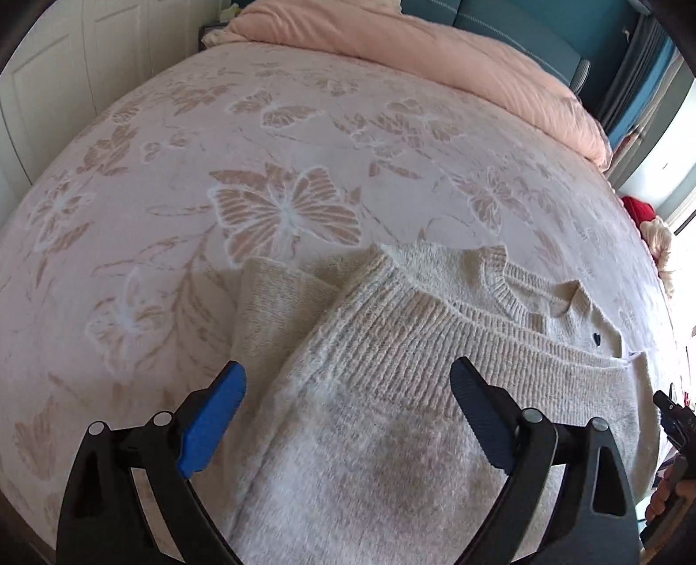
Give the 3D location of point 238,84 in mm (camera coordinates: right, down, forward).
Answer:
(-179, -327, 332)

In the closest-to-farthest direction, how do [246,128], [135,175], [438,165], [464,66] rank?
1. [135,175]
2. [246,128]
3. [438,165]
4. [464,66]

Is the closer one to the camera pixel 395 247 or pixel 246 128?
pixel 395 247

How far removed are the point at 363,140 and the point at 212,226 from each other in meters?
0.213

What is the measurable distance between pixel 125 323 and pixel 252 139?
0.738 feet

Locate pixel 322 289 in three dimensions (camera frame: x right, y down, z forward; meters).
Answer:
(-0.015, 0.004, 0.165)

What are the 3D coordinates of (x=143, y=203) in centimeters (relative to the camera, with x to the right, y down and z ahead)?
(-18.0, -7.0, 18.2)

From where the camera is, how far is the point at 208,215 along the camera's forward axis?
194 mm

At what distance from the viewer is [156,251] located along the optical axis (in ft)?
0.546

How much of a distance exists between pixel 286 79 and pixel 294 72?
49 mm

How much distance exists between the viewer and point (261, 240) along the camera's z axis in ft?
0.640

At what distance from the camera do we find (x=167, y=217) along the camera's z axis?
0.599 feet

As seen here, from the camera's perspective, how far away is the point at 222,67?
0.370 metres

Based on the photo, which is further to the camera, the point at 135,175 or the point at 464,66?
the point at 464,66

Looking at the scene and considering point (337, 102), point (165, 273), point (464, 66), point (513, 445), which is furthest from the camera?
point (464, 66)

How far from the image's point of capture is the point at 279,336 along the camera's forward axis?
144mm

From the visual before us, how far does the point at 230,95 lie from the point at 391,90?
317mm

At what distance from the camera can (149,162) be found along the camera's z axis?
20.7cm

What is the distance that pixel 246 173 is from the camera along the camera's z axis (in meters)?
0.228

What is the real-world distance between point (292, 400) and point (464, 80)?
2.991 ft

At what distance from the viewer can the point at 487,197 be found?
1.015 feet

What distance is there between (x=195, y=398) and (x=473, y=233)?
0.908 ft

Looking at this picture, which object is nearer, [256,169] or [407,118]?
[256,169]
